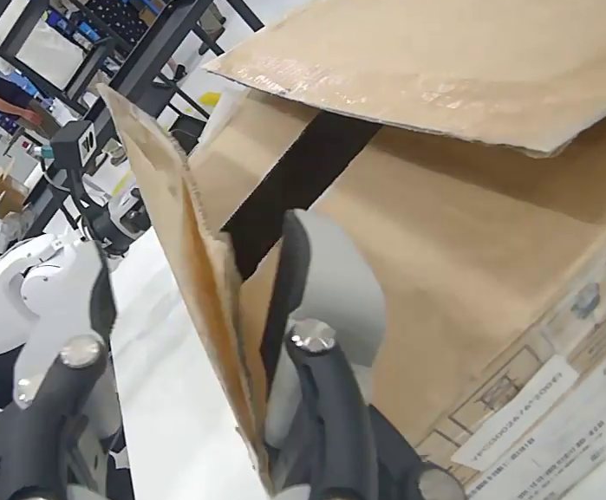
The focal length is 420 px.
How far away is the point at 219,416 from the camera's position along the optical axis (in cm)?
41.1

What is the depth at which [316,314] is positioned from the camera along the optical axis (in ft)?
0.307

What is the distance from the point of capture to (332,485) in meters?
0.066

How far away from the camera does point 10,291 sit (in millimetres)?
430

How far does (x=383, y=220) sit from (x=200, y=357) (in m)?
0.347

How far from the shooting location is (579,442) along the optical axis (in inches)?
8.22

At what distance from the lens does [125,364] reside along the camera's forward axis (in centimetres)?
54.6

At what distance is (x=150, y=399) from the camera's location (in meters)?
0.484

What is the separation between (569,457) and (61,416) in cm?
22.4

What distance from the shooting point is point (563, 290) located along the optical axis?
0.142m

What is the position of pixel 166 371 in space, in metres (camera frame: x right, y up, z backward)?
(-0.164, -0.152, -0.492)

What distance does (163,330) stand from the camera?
0.535 m

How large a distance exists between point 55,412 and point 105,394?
0.46 inches

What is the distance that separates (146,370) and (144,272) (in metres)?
0.177

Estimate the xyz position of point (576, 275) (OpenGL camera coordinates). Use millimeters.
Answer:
(81, -8, -142)

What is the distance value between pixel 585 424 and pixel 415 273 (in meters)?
0.105

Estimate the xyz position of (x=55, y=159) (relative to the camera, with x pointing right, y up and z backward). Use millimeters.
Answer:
(-254, 88, -387)

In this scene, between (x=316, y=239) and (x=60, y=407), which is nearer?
(x=60, y=407)
